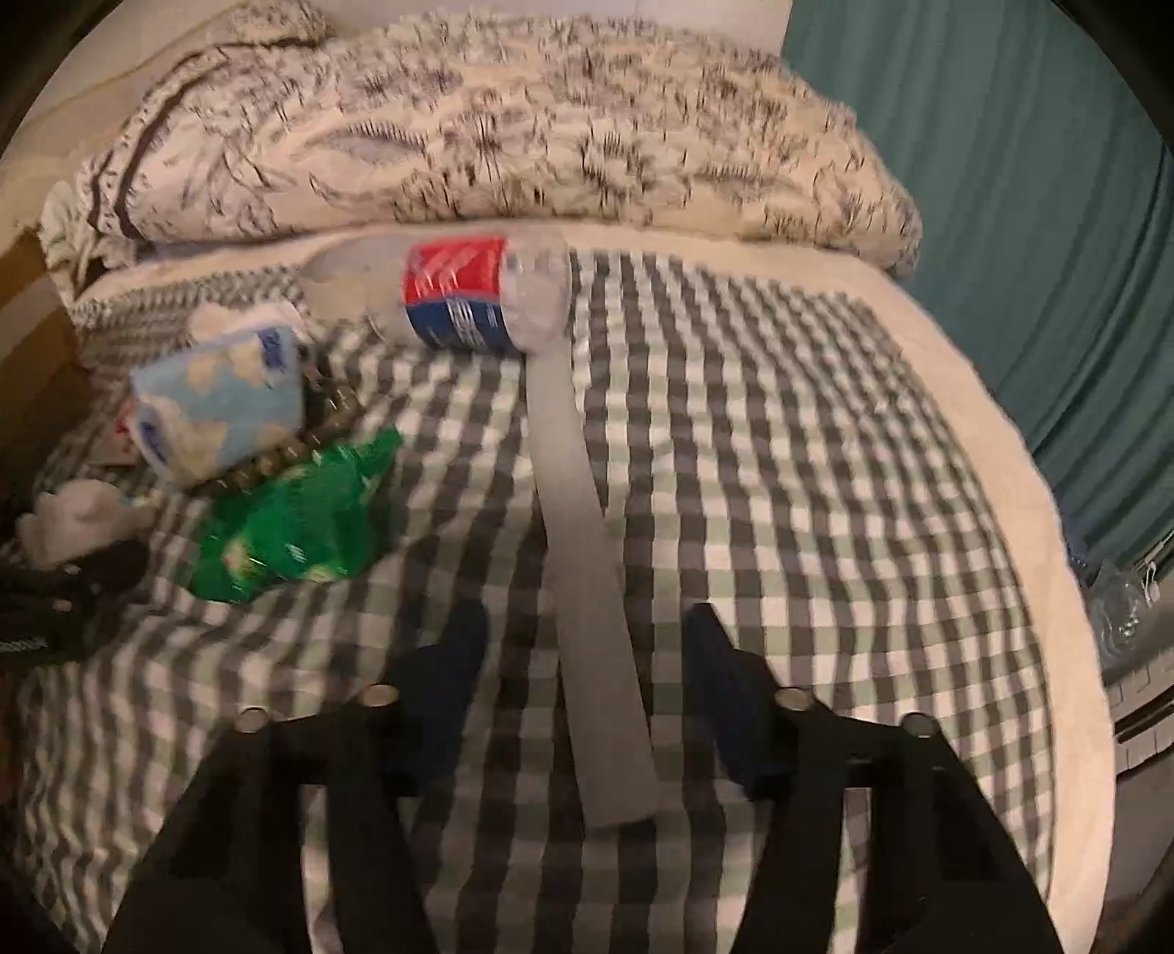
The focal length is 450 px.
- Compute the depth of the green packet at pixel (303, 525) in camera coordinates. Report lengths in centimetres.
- Roughly 12.8 cm from the viewpoint.
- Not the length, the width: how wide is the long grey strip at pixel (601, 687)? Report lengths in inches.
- Probably around 0.8 in.
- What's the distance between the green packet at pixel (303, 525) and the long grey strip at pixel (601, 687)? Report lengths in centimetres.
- It's about 10.8 cm.
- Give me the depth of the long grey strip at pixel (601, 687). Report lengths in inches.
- It's 4.8 in away.
